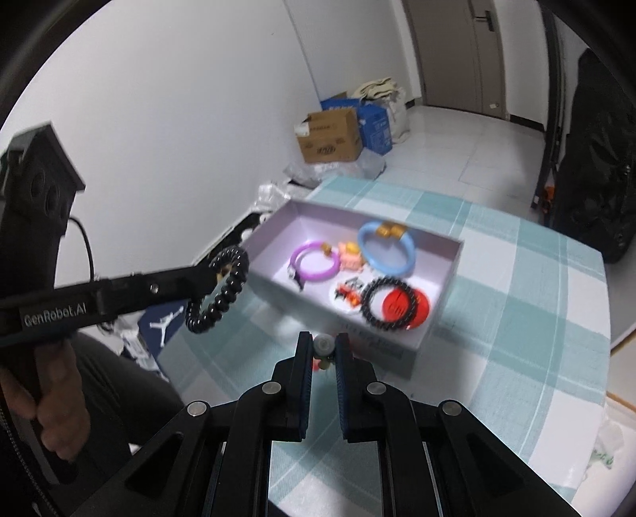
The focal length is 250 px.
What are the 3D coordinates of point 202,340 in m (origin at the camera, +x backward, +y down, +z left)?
(-0.240, 0.070, 0.133)

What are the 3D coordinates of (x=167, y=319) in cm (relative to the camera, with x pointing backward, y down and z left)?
(-72.1, 15.0, 54.7)

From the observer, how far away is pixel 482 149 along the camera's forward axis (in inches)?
44.42

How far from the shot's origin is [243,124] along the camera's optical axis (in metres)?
0.854

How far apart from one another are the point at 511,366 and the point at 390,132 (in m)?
1.420

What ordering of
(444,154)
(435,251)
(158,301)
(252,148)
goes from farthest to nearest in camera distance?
(444,154) → (252,148) → (435,251) → (158,301)

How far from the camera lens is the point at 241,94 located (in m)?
0.773

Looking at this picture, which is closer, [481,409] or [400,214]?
[481,409]

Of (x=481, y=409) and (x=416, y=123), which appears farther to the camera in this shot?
(x=416, y=123)

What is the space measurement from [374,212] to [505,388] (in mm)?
249

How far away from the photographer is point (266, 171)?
41.56 inches

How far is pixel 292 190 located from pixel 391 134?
0.760 meters

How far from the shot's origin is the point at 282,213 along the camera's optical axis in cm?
25.2

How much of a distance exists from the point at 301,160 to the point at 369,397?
49.04 inches

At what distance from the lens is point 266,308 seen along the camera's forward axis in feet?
0.812

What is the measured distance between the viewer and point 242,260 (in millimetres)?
118

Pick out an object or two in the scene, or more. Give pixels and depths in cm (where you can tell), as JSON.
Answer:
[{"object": "teal checked counter", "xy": [517, 318], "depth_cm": 16.7}, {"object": "small pale bead charm", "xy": [323, 345], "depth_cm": 11.5}, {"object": "grey open box", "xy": [347, 327]}]

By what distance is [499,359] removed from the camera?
153 millimetres
